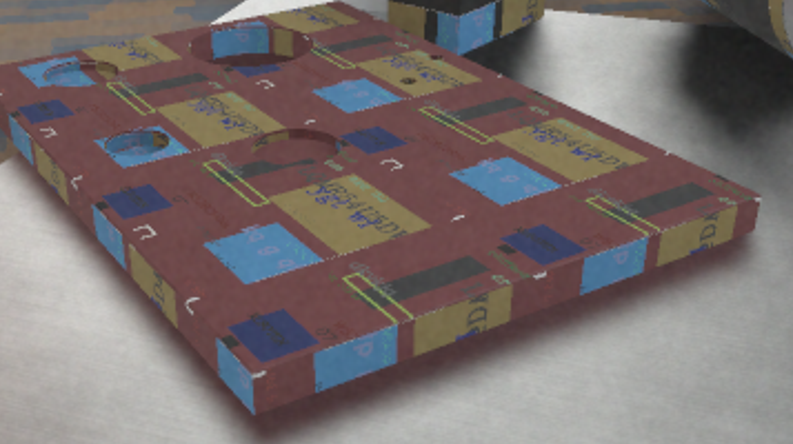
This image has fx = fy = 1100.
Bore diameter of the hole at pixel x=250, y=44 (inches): 1.8 in
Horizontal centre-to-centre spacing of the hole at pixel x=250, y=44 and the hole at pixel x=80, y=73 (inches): 2.5 in
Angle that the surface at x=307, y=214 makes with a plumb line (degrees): 90 degrees
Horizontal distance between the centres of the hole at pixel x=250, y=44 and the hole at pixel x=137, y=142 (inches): 3.6 in
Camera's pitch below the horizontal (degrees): 28 degrees
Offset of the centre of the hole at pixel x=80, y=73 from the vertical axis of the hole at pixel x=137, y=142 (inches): 2.6 in
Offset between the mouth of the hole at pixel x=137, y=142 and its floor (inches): 0.2 in
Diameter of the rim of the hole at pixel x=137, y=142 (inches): 0.8 in
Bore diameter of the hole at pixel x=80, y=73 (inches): 1.0 in
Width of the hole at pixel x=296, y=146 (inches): 1.0 in
